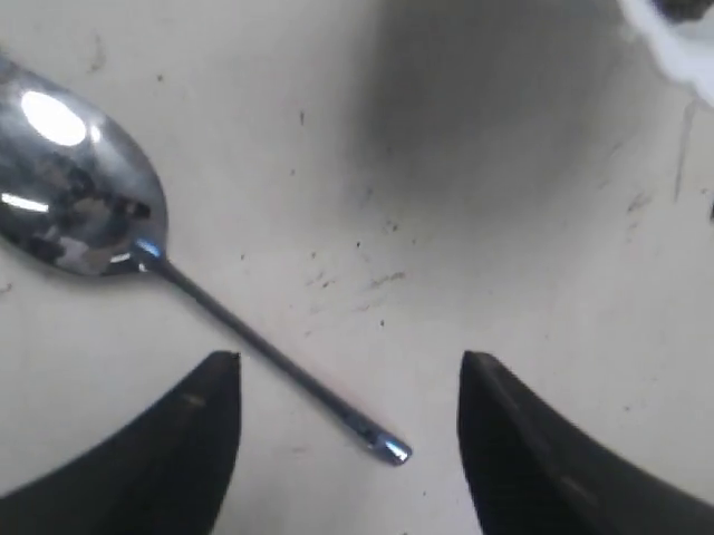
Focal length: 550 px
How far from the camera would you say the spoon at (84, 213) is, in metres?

0.142 metres.

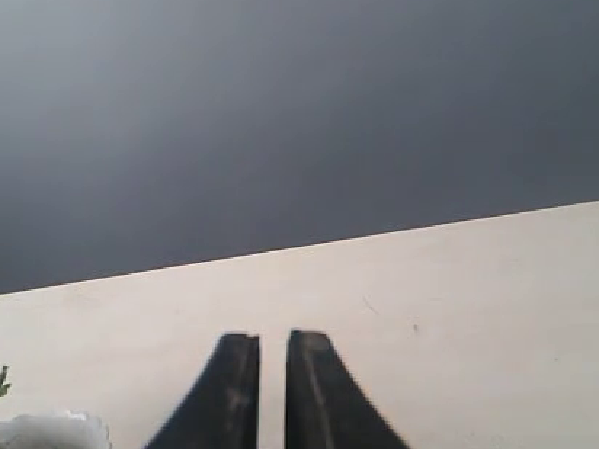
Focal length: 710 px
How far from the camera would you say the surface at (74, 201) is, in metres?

1.124 metres.

